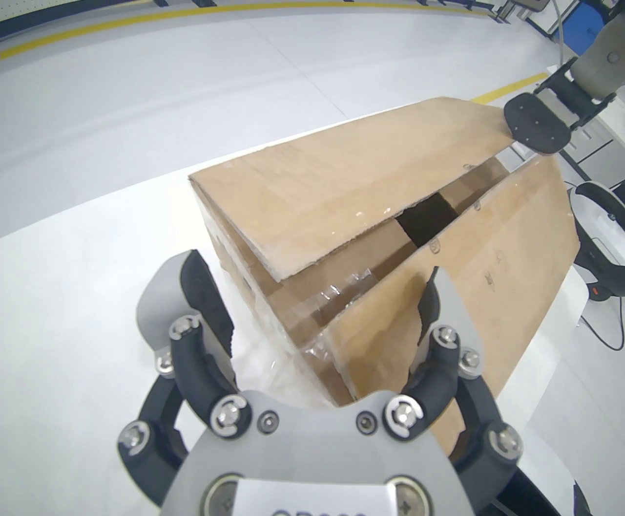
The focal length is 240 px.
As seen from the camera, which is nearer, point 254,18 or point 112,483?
point 112,483

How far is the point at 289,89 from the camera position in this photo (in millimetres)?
1359

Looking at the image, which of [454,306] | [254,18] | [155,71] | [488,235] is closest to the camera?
[454,306]

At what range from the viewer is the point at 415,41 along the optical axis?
6.806 ft

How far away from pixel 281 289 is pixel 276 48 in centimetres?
196.4

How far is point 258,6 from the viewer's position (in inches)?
64.10

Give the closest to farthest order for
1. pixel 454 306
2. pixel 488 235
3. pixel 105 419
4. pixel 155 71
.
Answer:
1. pixel 454 306
2. pixel 488 235
3. pixel 105 419
4. pixel 155 71

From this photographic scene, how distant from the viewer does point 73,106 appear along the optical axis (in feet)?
3.166

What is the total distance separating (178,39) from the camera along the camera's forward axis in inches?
51.13

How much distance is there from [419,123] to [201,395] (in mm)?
267

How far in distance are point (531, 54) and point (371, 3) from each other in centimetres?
289.9

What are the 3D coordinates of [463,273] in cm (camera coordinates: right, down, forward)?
(9.7, 1.1, 15.5)

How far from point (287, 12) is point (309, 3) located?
12.64 inches

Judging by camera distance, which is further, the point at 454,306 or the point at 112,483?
the point at 112,483

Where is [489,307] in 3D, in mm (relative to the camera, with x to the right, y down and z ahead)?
(124, 36, 167)

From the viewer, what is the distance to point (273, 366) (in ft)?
0.883

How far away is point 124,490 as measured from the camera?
0.193 meters

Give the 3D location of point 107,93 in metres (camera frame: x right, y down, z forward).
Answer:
(-1.022, -0.787, 1.034)

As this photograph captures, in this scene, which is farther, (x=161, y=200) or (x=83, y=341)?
(x=161, y=200)

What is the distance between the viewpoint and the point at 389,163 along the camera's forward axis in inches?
7.00

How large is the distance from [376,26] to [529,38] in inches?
148.86

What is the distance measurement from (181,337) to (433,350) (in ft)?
0.283

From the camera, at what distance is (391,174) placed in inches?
6.65
